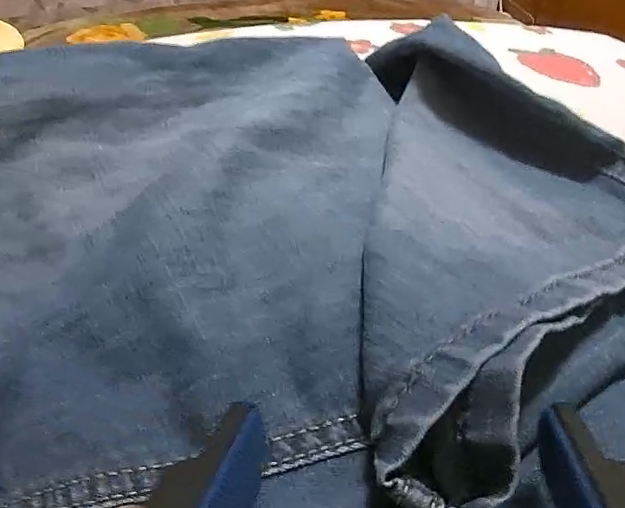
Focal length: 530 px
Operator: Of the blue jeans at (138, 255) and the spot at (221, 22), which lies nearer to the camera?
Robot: the blue jeans at (138, 255)
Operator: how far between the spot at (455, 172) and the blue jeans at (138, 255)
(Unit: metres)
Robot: approx. 0.117 metres
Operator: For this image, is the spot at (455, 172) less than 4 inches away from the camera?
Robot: no
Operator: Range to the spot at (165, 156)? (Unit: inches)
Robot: approx. 7.4 inches
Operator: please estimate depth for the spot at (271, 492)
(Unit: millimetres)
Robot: approx. 113 millimetres
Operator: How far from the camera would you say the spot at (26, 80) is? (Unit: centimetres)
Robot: approx. 17.3 centimetres
